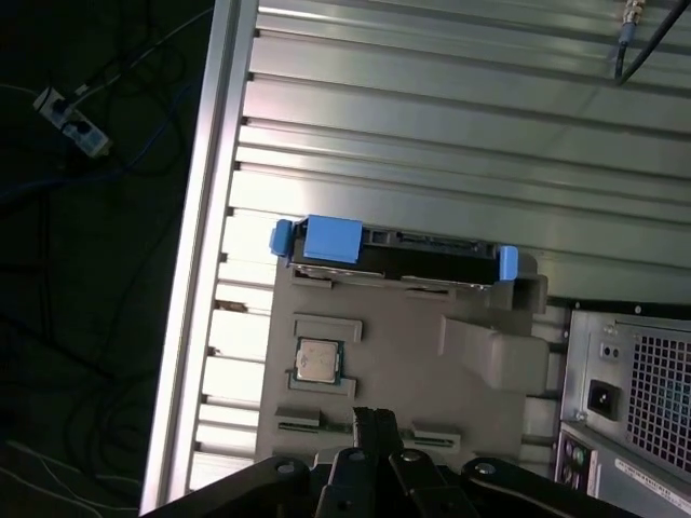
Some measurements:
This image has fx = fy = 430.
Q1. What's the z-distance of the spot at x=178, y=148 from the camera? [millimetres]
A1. ~1174 millimeters

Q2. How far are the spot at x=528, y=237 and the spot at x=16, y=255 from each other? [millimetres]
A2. ~1303 millimeters

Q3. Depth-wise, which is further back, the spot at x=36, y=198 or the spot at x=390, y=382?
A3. the spot at x=36, y=198

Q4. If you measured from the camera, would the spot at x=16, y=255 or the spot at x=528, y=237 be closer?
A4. the spot at x=528, y=237

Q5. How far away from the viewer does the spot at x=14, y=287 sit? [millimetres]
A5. ~1139 millimeters

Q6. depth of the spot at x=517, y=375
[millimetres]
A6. ~217 millimeters

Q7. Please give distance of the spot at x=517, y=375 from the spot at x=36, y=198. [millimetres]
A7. ~1204 millimeters

